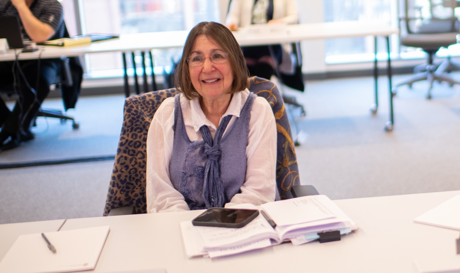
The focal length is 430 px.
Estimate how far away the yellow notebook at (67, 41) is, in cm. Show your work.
Edge pixels: (37, 44), (90, 38)
Real size parallel to the image plane ≈ 39.4 cm
Size in the image = √((90 - 37)² + (44 - 38)²) = 53 px
Distance from the camera = focal length × real size / size in the image = 430 × 39.4 / 53 = 319.7 cm
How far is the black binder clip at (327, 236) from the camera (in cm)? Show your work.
Edge pixels: (318, 238), (340, 235)
Real size parallel to the image plane ≈ 5.1 cm
Size in the image = √((340 - 318)² + (238 - 235)²) = 22 px
Distance from the camera = focal length × real size / size in the image = 430 × 5.1 / 22 = 99.7 cm
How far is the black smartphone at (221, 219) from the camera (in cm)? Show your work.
Edge pixels: (191, 221), (259, 211)
Real size parallel to the image plane ≈ 16.8 cm
Size in the image = √((259 - 191)² + (221 - 211)²) = 69 px
Distance from the camera = focal length × real size / size in the image = 430 × 16.8 / 69 = 104.7 cm
